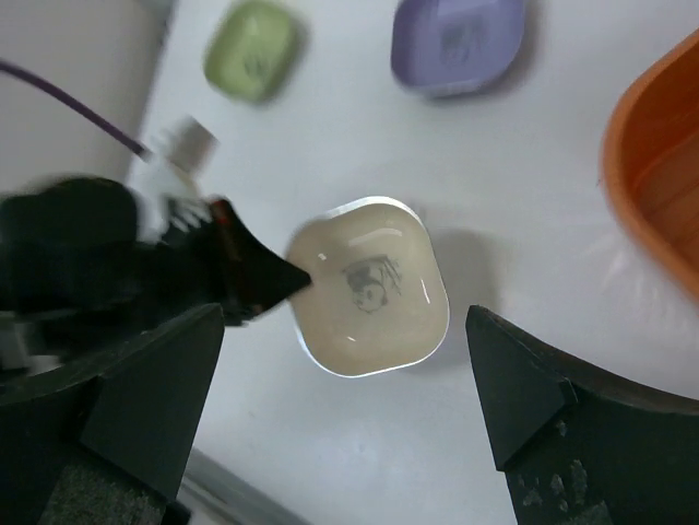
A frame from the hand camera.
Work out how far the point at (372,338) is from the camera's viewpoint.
0.407 m
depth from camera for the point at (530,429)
0.094 m
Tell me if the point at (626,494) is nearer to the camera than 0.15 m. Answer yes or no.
yes
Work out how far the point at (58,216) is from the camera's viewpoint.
0.211 m
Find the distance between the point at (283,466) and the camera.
0.525 m
